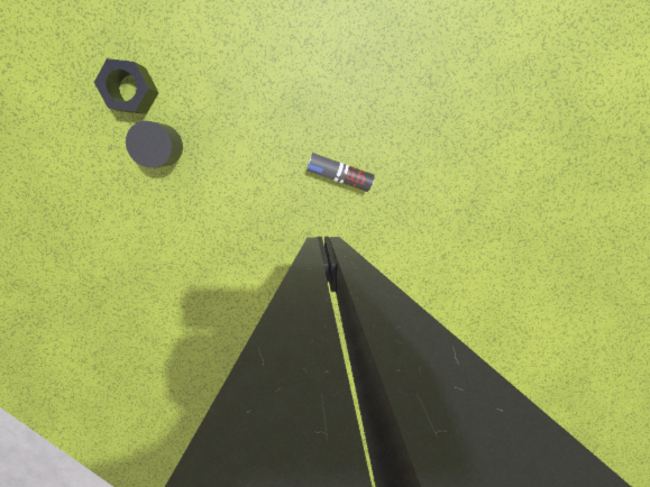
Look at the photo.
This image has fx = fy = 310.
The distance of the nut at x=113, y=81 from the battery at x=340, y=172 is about 17 centimeters.
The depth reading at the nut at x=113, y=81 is 20 centimeters.
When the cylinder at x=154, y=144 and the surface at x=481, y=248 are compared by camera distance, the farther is the surface at x=481, y=248.
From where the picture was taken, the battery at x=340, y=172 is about 23 centimeters away.
